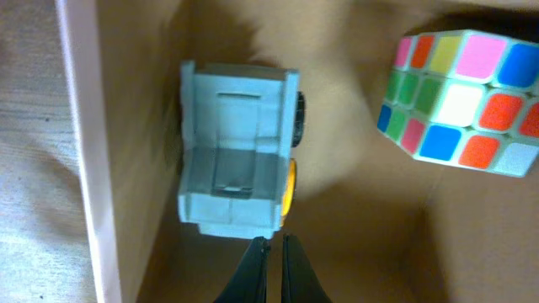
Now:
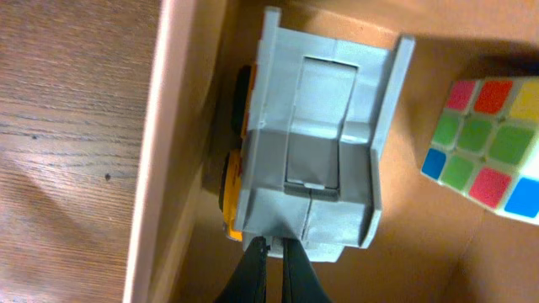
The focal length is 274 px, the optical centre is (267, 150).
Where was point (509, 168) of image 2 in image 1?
[424, 118]
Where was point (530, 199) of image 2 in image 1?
[444, 144]
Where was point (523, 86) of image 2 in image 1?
[440, 39]
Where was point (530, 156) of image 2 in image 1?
[437, 105]
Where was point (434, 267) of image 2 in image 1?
[401, 213]
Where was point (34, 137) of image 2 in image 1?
[47, 120]
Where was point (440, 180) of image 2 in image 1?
[386, 133]
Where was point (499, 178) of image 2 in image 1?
[418, 127]
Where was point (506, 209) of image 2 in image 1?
[421, 154]
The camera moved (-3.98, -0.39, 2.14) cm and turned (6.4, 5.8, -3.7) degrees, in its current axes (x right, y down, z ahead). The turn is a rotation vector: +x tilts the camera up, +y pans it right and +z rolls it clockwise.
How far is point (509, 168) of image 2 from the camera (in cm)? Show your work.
Match in image 1: (424, 118)
Lens distortion: small
Without the rotation = (424, 118) rotated by (-6.4, -5.8, 3.7) degrees = (389, 158)
Parallax in x = 389 - 509 = -120 px
Pixels from centre = 389 - 267 = 122 px
Depth = (focal length * move right - pixels from centre * move ahead) / parallax = (274 * (-3.98) - 122 * 2.14) / (-120) = (-1090.52 - 261.08) / (-120) = -1351.6 / (-120) = 11.3 cm
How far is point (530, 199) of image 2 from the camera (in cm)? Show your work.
Match in image 1: (444, 144)
Lens distortion: small
Without the rotation = (444, 144) rotated by (-6.4, -5.8, 3.7) degrees = (407, 184)
Parallax in x = 407 - 530 = -123 px
Pixels from centre = 407 - 267 = 140 px
Depth = (focal length * move right - pixels from centre * move ahead) / parallax = (274 * (-3.98) - 140 * 2.14) / (-123) = (-1090.52 - 299.6) / (-123) = -1390.12 / (-123) = 11.3 cm
